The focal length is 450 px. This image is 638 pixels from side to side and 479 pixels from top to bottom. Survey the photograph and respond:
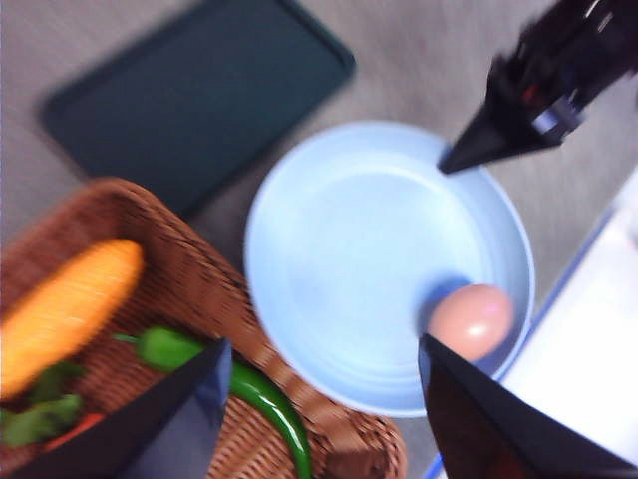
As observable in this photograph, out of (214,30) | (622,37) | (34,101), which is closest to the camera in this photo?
(622,37)

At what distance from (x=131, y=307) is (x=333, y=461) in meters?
0.193

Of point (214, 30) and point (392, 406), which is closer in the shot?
point (392, 406)

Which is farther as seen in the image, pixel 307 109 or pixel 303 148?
pixel 307 109

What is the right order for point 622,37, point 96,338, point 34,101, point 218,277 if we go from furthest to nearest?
point 34,101
point 96,338
point 218,277
point 622,37

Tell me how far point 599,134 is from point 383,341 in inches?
14.04

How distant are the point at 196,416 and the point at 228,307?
238 millimetres

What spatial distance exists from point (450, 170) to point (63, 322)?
11.35 inches

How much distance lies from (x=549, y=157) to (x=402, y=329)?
0.897 feet

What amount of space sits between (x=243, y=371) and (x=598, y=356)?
0.311 m

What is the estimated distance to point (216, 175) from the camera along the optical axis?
16.02 inches

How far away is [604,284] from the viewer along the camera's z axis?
1.413 feet

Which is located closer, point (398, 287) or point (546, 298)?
point (398, 287)

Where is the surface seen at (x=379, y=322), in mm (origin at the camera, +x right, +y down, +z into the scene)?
(34, 61, 329)

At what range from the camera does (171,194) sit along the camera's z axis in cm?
39.5

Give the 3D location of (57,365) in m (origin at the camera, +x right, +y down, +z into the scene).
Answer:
(-0.182, 0.084, 0.301)

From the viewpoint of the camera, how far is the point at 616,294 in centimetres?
42.8

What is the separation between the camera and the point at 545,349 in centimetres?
40.1

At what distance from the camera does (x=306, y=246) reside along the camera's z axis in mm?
334

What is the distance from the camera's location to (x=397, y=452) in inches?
11.68

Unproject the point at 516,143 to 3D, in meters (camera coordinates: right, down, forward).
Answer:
(0.125, -0.065, 0.308)

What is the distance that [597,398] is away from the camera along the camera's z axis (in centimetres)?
39.1

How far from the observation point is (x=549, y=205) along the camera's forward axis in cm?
45.4
